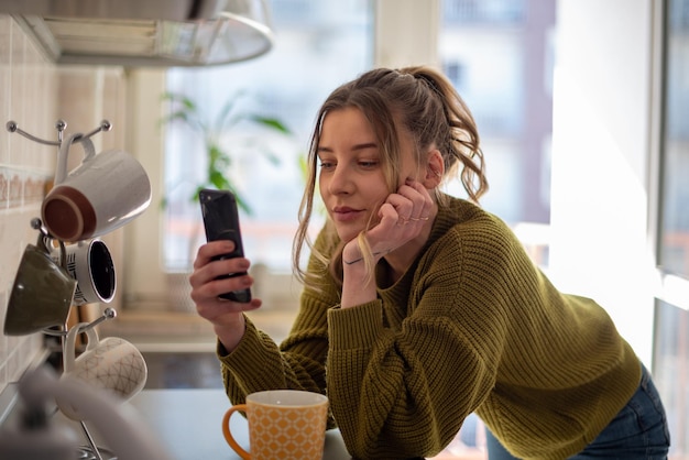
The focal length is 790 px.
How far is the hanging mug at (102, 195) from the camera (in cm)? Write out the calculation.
Endpoints: (44, 198), (151, 198)
Actual span ≈ 10.6 cm
Span in pixels = 151 - 44 = 107 px
Distance = focal length * actual span / span in pixels = 790 * 10.6 / 107 = 78.3 cm
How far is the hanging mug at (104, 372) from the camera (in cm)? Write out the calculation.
Endpoints: (84, 323), (84, 420)
Actual span ≈ 10.0 cm
Span in pixels = 420 - 323 = 97 px
Distance = focal length * actual span / span in pixels = 790 * 10.0 / 97 = 81.4 cm
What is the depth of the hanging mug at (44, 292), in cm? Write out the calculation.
Endpoints: (42, 235), (13, 336)
Actual span ≈ 9.8 cm
Span in pixels = sqrt((42 - 13)^2 + (336 - 235)^2) = 105 px
Distance = focal length * actual span / span in pixels = 790 * 9.8 / 105 = 73.7 cm
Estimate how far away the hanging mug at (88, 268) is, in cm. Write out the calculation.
Endpoints: (91, 239), (91, 303)
Actual span ≈ 7.1 cm
Span in pixels = 303 - 239 = 64 px
Distance = focal length * actual span / span in pixels = 790 * 7.1 / 64 = 87.6 cm
